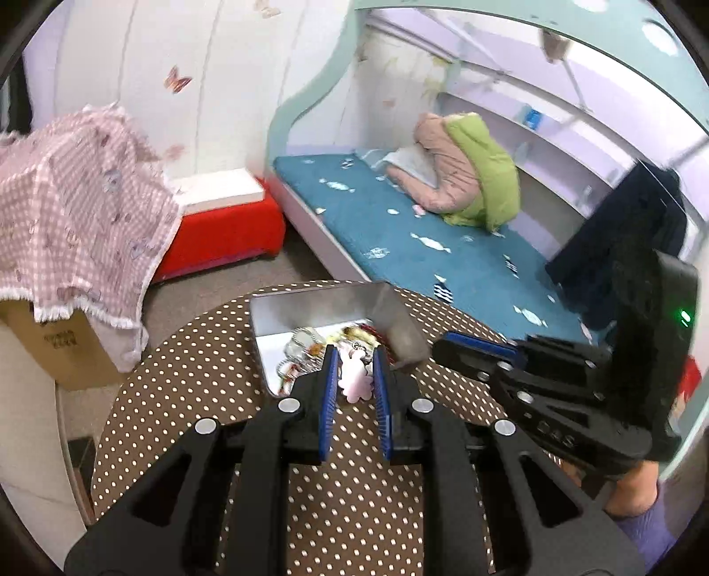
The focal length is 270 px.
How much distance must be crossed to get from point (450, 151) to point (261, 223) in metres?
0.955

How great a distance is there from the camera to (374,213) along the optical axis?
111.2cm

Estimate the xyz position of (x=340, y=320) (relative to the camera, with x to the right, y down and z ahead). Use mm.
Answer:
(-15, 39, 300)

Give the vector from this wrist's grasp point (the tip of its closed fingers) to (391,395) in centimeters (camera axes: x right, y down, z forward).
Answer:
(1.3, 0.2, -4.4)

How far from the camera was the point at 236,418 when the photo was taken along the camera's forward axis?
20.4 centimetres

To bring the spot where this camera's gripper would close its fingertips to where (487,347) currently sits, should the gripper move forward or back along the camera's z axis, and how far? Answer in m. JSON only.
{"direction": "forward", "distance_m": 0.023}

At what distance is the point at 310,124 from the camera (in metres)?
1.272

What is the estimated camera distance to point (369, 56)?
110.6 centimetres

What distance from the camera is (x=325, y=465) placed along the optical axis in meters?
0.196

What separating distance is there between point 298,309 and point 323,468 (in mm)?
150

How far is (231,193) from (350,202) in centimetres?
52.1

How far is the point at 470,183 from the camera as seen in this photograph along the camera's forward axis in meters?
1.124

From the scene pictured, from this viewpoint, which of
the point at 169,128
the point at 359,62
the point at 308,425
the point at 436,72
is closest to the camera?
the point at 308,425

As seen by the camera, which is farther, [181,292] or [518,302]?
[181,292]

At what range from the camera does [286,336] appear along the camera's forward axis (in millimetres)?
277

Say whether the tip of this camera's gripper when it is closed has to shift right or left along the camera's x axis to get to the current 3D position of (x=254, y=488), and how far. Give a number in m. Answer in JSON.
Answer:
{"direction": "left", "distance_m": 0.023}

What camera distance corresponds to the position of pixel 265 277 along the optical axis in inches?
50.58

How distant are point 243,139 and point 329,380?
4.583ft

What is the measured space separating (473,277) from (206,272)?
1.198 metres

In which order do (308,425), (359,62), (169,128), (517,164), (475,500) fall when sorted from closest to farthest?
1. (475,500)
2. (308,425)
3. (169,128)
4. (359,62)
5. (517,164)

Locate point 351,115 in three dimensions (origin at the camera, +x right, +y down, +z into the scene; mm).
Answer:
(-19, -984, 1357)

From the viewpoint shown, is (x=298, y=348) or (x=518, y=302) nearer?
(x=298, y=348)

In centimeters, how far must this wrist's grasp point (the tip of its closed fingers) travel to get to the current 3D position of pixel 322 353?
13.9

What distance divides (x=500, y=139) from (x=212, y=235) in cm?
168.1

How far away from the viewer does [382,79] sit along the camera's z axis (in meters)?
1.257

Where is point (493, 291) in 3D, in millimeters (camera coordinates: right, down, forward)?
(532, 22, 949)

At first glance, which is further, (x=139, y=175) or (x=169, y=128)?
(x=169, y=128)
